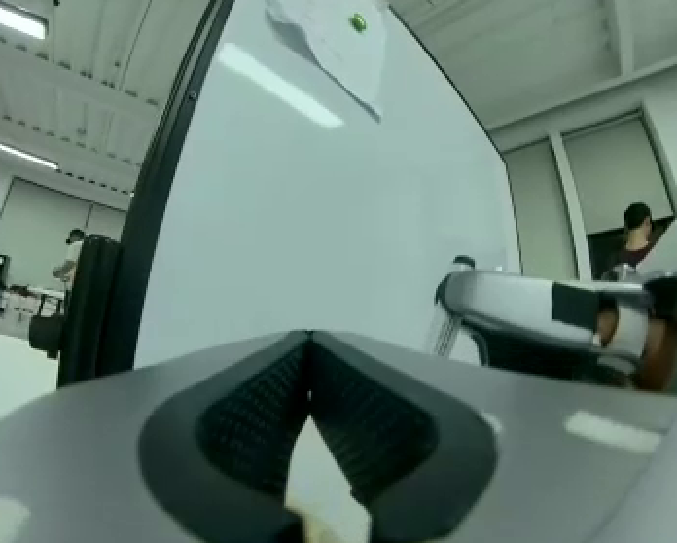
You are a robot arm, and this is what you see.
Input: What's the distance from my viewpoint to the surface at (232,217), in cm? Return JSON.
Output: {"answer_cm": 19.2}
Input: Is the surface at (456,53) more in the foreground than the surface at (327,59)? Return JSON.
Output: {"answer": false}
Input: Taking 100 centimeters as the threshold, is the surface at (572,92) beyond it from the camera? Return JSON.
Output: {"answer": true}
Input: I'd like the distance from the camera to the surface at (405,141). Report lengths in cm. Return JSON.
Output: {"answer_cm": 39.1}
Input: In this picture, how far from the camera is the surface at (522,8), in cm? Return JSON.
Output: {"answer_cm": 115.3}
